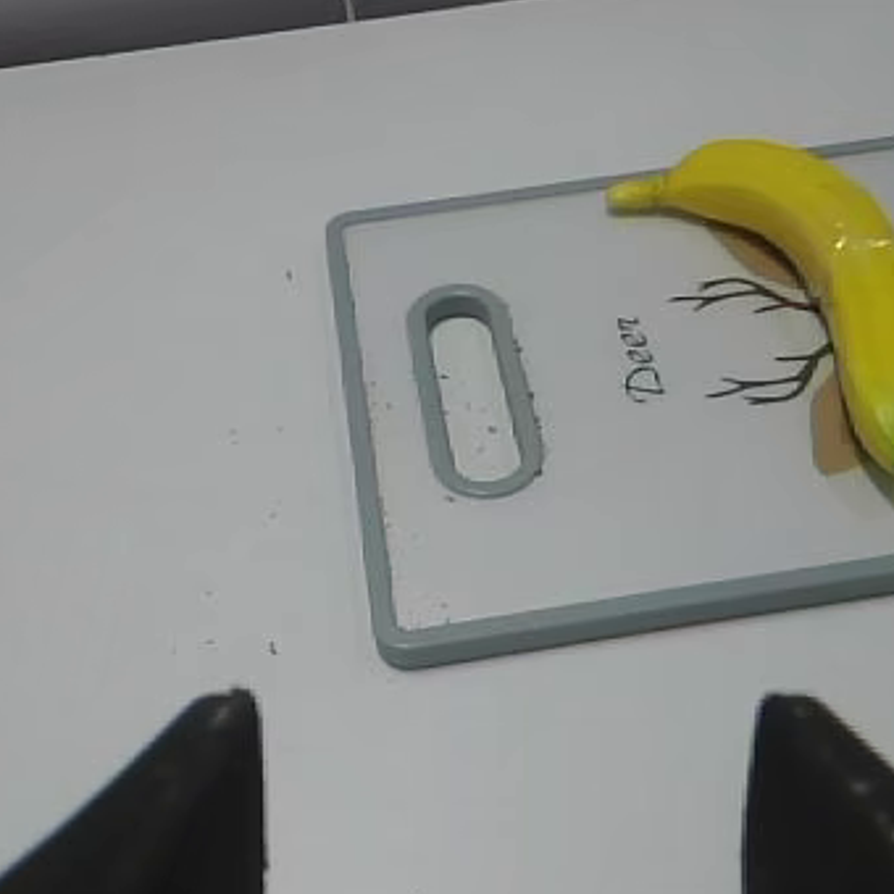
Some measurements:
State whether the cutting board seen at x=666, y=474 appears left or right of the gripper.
right
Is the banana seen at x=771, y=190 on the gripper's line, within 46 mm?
nope
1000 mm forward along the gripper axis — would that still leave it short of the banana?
nope
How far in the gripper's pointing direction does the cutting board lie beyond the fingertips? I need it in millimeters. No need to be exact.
329 mm
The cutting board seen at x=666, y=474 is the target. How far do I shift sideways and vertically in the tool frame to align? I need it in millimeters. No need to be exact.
63 mm to the right / 98 mm down
